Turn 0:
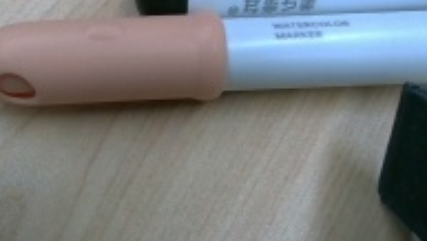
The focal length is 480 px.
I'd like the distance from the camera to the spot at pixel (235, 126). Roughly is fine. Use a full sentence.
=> In this image, the depth of the spot at pixel (235, 126) is roughly 0.10 m.
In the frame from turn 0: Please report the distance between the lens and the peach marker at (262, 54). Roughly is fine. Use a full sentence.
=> Measured from the camera, the peach marker at (262, 54) is 0.09 m away.
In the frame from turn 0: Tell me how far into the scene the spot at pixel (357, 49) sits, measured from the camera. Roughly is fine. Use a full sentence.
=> The spot at pixel (357, 49) has a depth from the camera of 0.10 m.
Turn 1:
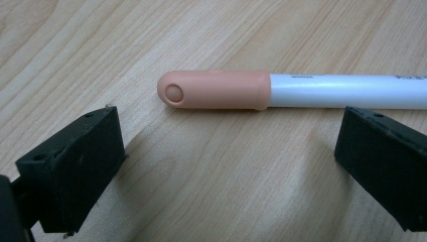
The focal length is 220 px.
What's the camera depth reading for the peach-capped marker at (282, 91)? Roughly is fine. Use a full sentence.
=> The camera sees the peach-capped marker at (282, 91) at a depth of 0.09 m.
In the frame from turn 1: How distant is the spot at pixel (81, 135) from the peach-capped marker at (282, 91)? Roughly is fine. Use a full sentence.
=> The estimated distance from the spot at pixel (81, 135) to the peach-capped marker at (282, 91) is 0.07 m.
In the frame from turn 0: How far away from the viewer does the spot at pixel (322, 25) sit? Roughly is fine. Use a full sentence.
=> The spot at pixel (322, 25) appears at a camera distance of 0.10 m.
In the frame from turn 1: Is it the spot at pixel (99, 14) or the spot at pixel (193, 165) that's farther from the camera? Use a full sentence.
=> Between the spot at pixel (99, 14) and the spot at pixel (193, 165), the more distant from the lens is the spot at pixel (99, 14).
